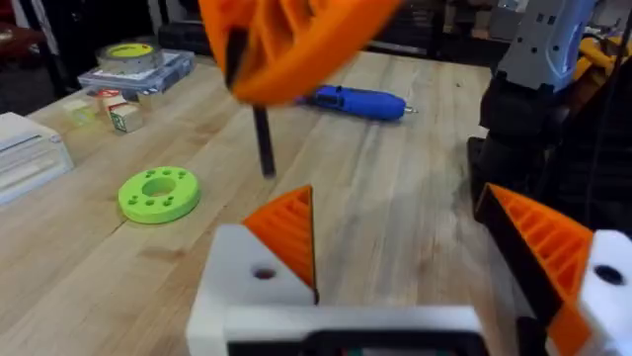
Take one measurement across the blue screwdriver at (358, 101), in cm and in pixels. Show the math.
Actual size: about 4.4 cm
Edges: (356, 115), (360, 89)
Size in the image = sqrt((360 - 356)^2 + (115 - 89)^2) = 26 px
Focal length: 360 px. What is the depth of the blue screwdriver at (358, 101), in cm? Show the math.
Depth = focal length * actual size / size in the image = 360 * 4.4 / 26 = 60.9 cm
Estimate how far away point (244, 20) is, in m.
0.112
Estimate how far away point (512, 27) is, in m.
1.742
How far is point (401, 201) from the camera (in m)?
0.449
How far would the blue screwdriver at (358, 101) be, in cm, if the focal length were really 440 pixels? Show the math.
Depth = focal length * actual size / size in the image = 440 * 4.4 / 26 = 74.5 cm
